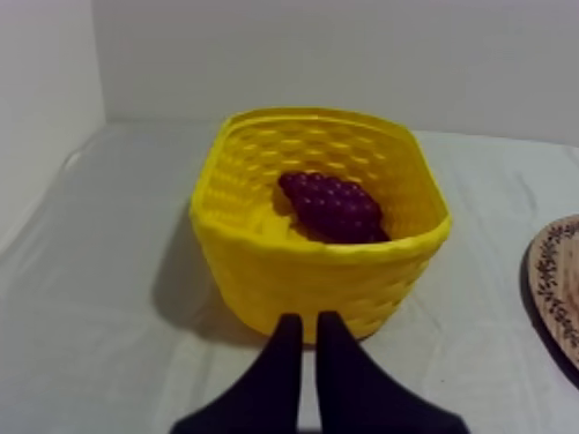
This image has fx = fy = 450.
Which is further off, the point at (206, 25) or the basket at (310, 275)?
The point at (206, 25) is deeper.
What's the range from the camera to the point at (379, 328) (cm)? Round it.
Roughly 36 cm from the viewpoint.
The point at (96, 387) nearer to the lens than the point at (109, 131)? Write 1 for yes and 0 for no.
1
Let me know the depth of the point at (5, 274). Give it in cm. Round it.
Around 41 cm.
What is the depth value of the point at (42, 412) (cm)? Round it.
The depth is 28 cm.
Quick one: depth of the point at (431, 369) (cm)? Round it.
About 32 cm from the camera.
Taking depth into account, what's the distance between the point at (379, 328) and the basket at (310, 275) (cm)? Round it.
About 12 cm.
